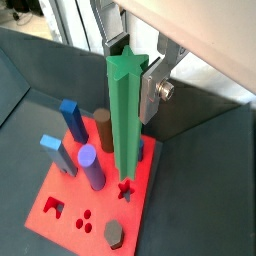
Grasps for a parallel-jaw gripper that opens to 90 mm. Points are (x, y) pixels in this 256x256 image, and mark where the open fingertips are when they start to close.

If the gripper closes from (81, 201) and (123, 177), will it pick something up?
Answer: No

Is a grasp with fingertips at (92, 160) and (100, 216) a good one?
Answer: No

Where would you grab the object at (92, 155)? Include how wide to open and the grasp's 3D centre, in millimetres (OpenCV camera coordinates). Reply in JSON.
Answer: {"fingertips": [[78, 174], [103, 155]], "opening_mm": 54, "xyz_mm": [-64, 52, 295]}

